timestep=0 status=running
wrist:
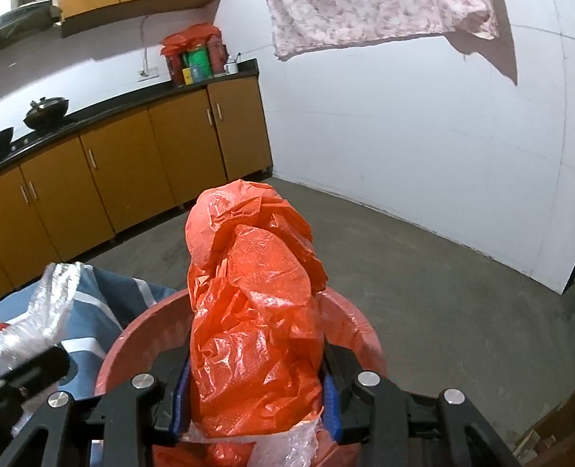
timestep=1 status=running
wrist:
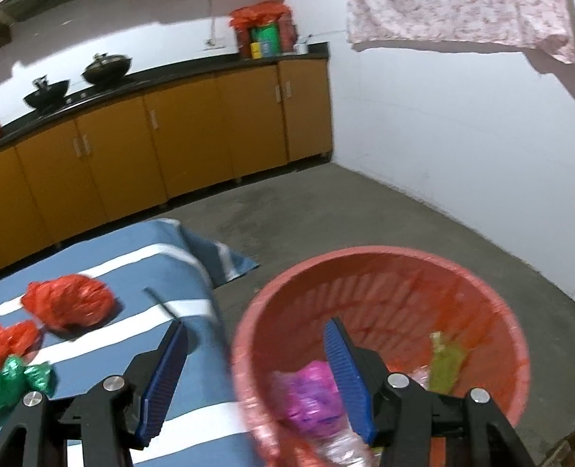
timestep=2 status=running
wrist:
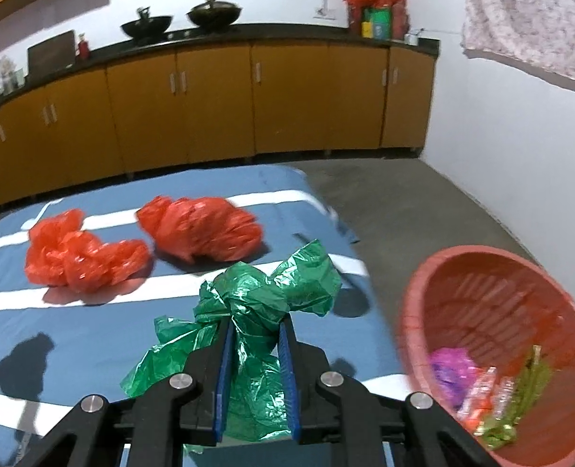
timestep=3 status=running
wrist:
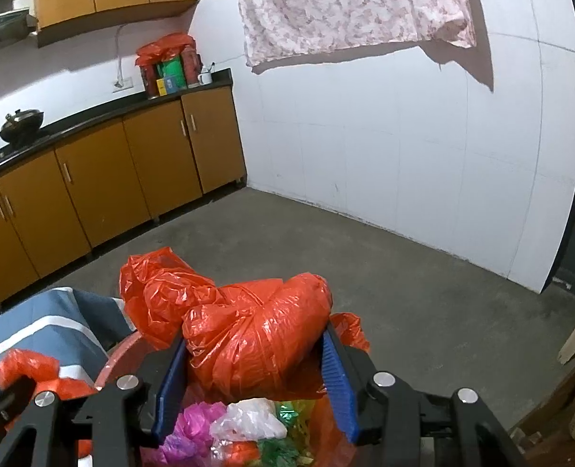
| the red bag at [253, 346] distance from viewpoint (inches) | 3.5 |
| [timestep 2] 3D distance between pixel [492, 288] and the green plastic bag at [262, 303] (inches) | 13.9 |
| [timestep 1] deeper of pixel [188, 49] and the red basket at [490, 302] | pixel [188, 49] |
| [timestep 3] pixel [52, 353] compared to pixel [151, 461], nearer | pixel [151, 461] |
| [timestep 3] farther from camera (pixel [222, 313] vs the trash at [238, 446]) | trash at [238, 446] |
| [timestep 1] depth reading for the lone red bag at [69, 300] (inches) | 9.1 |
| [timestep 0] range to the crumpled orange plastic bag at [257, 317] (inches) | 3.6 |
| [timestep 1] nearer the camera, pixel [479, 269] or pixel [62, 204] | pixel [479, 269] |
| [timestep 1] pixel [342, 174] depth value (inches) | 73.6 |
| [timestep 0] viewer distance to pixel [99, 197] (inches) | 54.0 |
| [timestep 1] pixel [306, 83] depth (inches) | 66.0 |
